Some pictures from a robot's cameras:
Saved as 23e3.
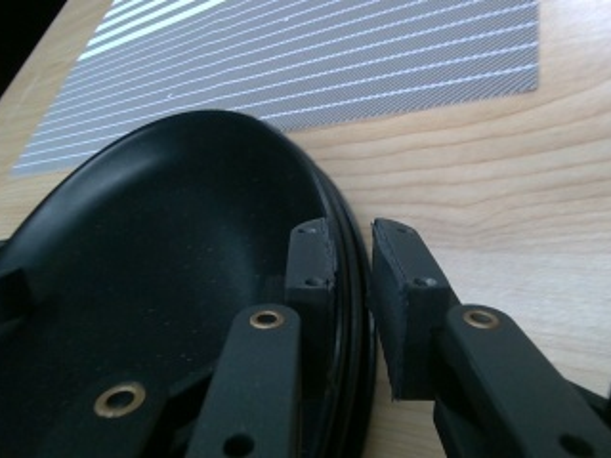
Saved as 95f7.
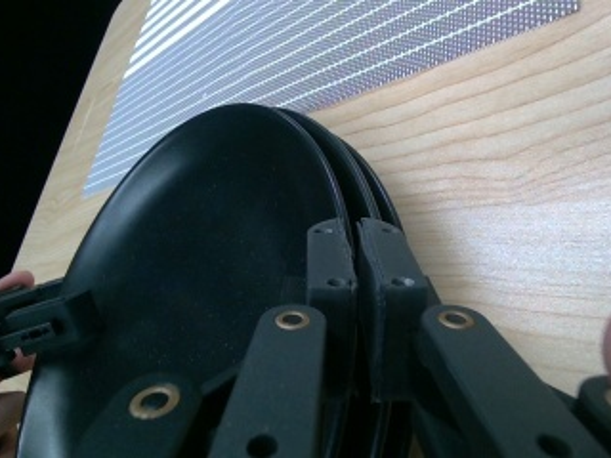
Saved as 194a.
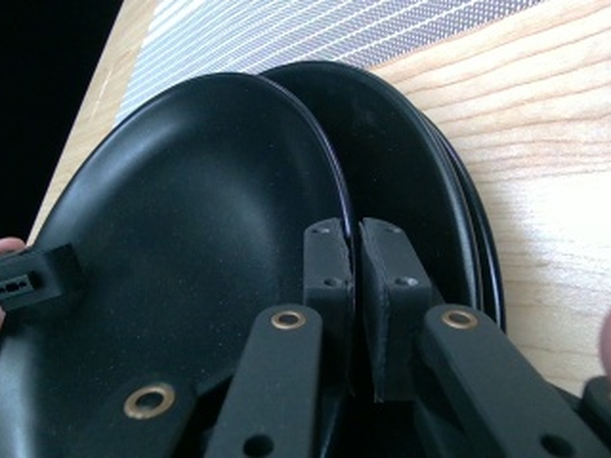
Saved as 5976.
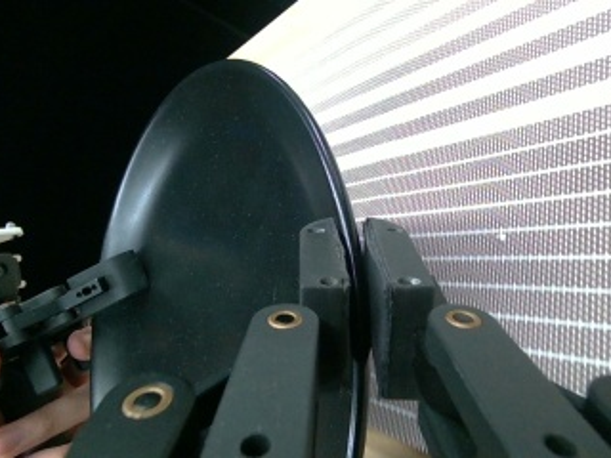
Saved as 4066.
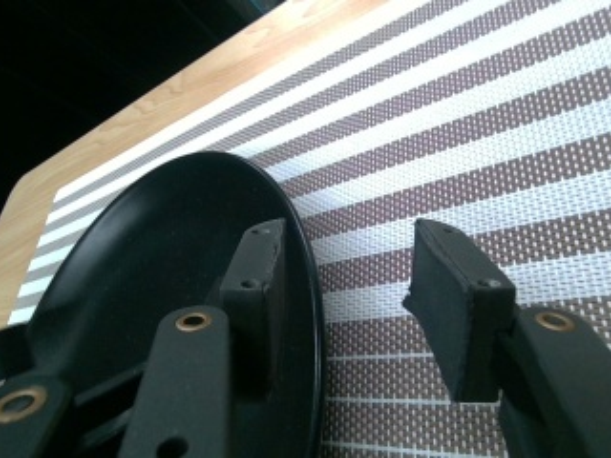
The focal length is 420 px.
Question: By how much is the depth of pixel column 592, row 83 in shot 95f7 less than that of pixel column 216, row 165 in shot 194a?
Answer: 7.2 centimetres

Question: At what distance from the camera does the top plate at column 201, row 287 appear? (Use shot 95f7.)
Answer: 20.2 centimetres

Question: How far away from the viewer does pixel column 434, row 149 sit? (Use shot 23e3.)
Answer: 17.3 centimetres

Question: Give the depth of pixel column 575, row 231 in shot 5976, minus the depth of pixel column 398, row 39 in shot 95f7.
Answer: -3.5 centimetres

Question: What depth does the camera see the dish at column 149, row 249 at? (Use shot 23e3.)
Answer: 21.1 centimetres

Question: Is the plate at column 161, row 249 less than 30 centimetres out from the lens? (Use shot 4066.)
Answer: yes

